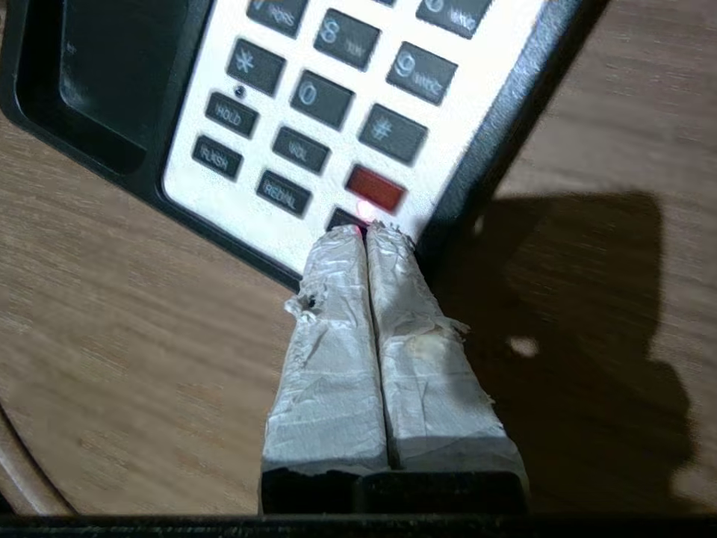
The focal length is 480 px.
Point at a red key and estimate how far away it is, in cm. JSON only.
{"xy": [367, 184], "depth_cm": 11.8}
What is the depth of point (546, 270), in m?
0.14
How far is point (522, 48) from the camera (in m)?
0.10
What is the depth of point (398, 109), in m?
0.11
